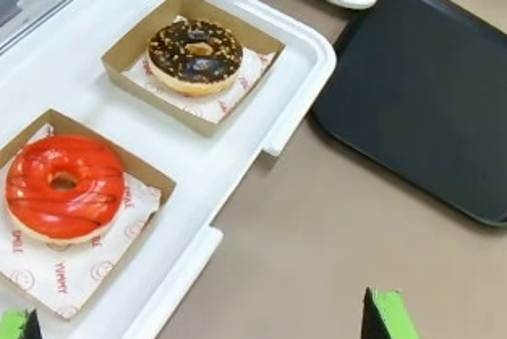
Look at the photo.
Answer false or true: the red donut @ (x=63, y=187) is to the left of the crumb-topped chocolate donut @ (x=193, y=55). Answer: true
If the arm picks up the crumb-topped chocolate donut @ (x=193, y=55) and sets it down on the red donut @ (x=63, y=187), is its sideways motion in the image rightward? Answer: no
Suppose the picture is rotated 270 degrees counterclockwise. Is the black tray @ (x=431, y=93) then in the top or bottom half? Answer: bottom
